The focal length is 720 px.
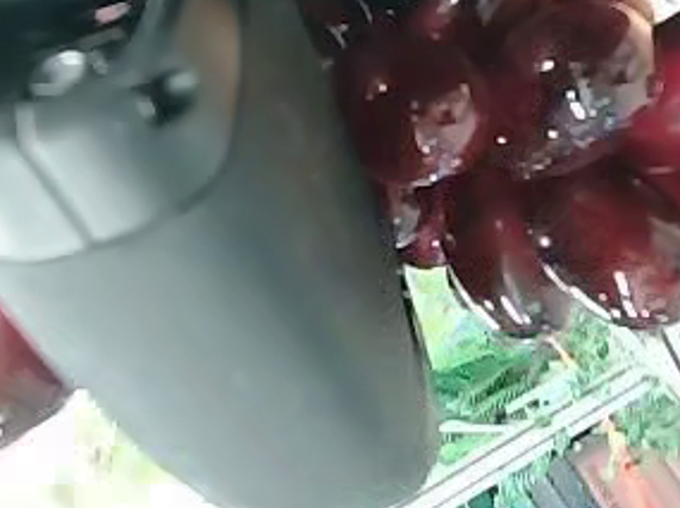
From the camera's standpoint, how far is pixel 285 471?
0.084 metres

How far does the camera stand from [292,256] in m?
0.067

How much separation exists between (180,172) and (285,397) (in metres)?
0.030

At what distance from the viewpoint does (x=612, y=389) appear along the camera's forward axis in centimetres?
118.5

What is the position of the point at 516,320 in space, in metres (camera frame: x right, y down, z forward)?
(0.026, 0.010, 0.108)

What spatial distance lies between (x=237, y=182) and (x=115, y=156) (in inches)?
0.41

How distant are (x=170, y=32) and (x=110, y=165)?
0.010 m

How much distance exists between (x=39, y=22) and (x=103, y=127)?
14 mm

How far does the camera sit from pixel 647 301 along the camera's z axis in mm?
98

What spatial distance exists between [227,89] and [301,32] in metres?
0.017

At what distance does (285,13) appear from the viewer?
65 mm

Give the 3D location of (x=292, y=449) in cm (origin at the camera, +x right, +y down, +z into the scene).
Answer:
(-0.5, 2.1, 8.1)

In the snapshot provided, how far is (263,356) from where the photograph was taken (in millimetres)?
71

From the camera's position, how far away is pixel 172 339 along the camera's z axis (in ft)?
0.214

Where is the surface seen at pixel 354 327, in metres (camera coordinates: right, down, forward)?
(0.001, 0.008, 0.079)

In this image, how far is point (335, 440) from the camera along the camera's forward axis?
0.274 feet

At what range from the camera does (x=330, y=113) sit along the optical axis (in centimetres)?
7.2
